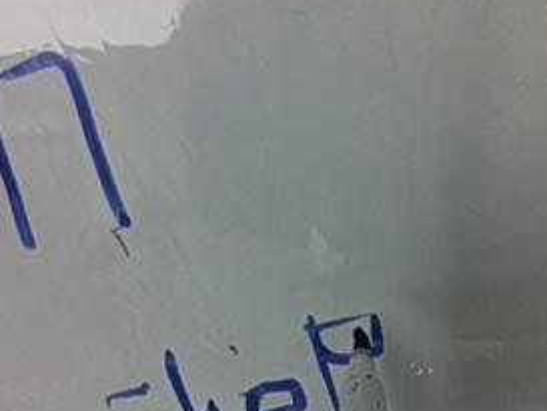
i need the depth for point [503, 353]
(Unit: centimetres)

15.4

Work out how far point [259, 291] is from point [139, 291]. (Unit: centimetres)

2.7

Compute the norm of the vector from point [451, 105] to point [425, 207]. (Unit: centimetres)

2.2

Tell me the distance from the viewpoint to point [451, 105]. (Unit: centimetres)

13.4

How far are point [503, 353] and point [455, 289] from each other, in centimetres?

2.2

